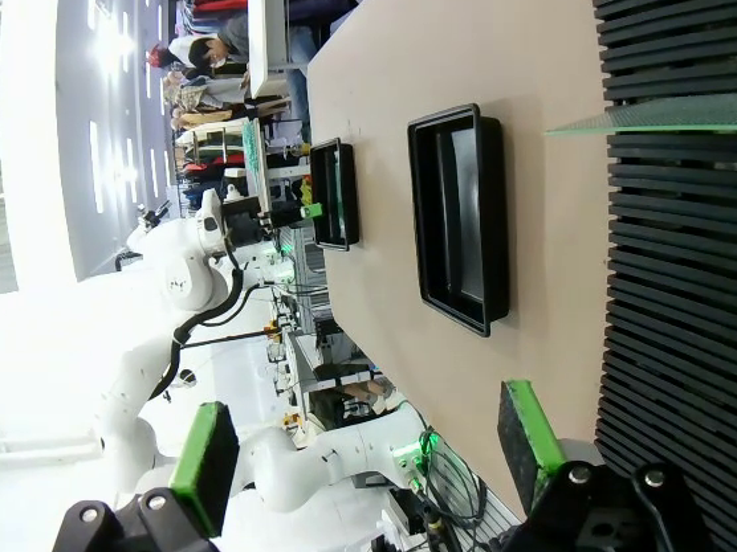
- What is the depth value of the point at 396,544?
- 1.19m.
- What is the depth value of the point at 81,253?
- 3.87m.
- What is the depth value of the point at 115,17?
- 5.00m.
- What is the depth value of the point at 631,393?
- 0.24m.
